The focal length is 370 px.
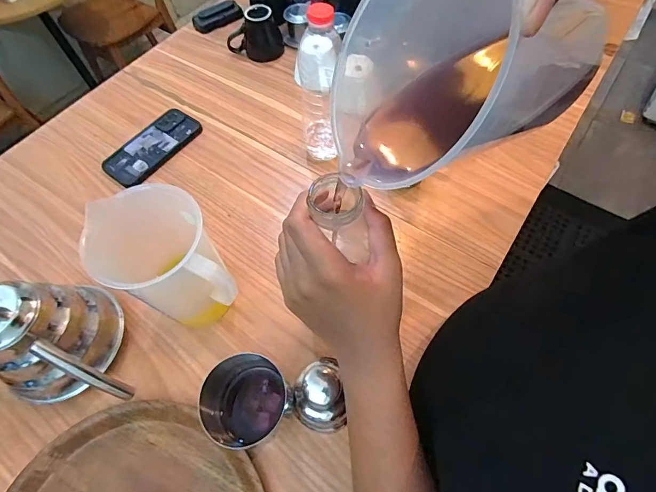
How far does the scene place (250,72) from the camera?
28.53 inches

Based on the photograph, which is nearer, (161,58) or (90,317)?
(90,317)

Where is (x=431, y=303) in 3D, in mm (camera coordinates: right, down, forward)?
(137, 75, 485)

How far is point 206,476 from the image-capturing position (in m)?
0.396

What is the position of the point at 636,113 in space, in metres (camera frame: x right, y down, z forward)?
(1.555, -0.668, 1.857)

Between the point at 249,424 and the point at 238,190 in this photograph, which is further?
the point at 238,190

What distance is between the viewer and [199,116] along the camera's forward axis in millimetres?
670

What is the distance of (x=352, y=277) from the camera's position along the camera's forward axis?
0.886 ft

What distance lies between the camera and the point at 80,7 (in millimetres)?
1797

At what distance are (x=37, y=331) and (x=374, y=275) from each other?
37.1 cm

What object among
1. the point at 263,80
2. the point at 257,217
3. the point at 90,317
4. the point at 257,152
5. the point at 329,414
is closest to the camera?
the point at 329,414

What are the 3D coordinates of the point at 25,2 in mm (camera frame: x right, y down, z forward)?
(-1145, -919, 1394)

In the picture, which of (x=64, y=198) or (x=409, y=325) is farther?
(x=64, y=198)

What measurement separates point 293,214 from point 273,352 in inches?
9.90

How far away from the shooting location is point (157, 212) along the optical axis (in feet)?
1.318

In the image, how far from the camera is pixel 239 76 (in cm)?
72.1

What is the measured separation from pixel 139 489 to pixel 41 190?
489 millimetres

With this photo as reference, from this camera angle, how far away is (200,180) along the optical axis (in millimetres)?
600

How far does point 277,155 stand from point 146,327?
0.329 metres

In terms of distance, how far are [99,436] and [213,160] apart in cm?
41.8

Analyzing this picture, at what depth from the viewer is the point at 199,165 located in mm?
616

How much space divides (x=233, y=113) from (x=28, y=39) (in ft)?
6.581

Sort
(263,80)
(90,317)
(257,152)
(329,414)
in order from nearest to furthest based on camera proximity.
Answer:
1. (329,414)
2. (90,317)
3. (257,152)
4. (263,80)
